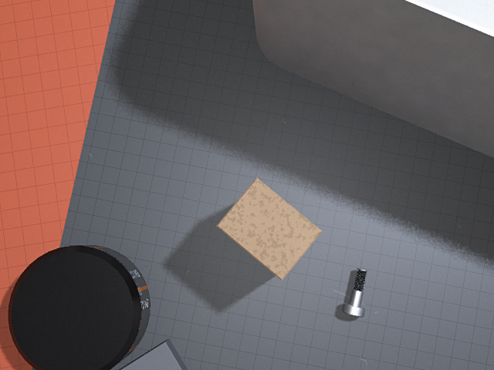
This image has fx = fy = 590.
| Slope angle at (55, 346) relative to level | 0 deg |
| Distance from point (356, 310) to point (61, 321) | 18.8 cm |
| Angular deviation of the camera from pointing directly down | 6 deg |
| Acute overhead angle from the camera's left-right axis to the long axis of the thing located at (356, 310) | 76 deg |
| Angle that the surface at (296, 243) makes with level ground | 0 deg |
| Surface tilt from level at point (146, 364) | 0 deg |
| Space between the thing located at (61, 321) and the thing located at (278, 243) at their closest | 6.7 cm |
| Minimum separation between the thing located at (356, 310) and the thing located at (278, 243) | 3.7 cm |
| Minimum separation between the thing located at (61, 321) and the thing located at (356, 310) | 12.9 cm |
